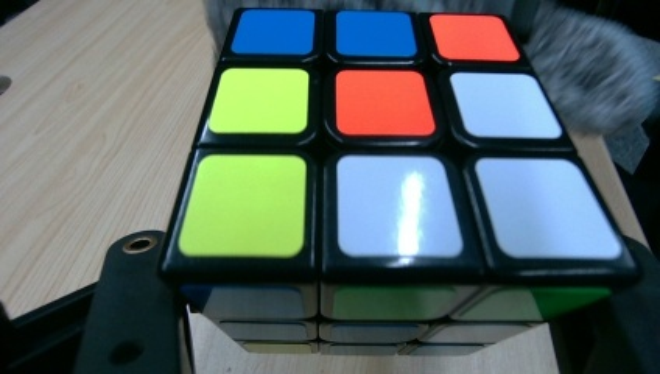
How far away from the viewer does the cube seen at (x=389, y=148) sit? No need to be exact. 6 cm.
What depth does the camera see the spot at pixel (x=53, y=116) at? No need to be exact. 28 cm.
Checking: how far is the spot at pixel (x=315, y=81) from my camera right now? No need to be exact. 7 cm.
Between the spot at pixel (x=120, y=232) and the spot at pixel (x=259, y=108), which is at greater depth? The spot at pixel (x=120, y=232).
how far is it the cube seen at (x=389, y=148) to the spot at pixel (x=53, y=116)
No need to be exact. 33 cm.
